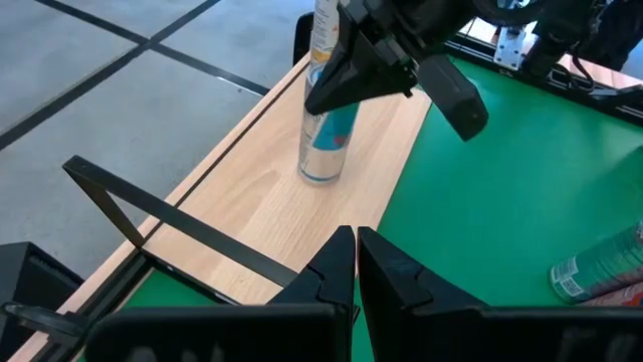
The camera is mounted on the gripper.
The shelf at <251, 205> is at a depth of 14.1 inches.
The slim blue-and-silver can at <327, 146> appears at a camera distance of 13.3 inches.
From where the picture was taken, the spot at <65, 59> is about 64.9 inches away.
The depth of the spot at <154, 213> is 7.7 inches.
